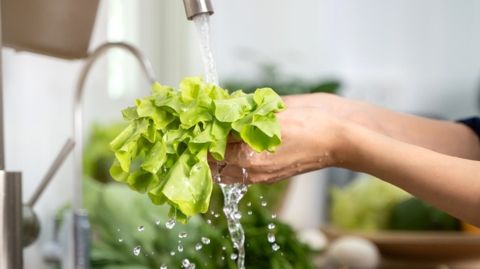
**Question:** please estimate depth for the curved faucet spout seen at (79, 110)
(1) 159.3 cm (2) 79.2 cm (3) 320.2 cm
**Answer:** 1

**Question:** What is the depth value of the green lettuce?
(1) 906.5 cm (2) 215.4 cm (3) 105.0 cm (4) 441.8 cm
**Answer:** 3

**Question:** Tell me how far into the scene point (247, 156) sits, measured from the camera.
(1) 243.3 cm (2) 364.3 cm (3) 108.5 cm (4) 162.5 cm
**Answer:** 3

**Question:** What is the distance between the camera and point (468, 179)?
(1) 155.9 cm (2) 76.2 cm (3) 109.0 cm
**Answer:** 3

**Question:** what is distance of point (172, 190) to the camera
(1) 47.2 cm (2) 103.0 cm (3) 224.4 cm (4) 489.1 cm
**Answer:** 2

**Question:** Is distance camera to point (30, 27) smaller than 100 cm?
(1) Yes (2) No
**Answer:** 2

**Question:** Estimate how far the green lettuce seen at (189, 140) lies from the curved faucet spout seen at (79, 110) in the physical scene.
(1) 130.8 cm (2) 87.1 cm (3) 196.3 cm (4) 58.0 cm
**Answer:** 4

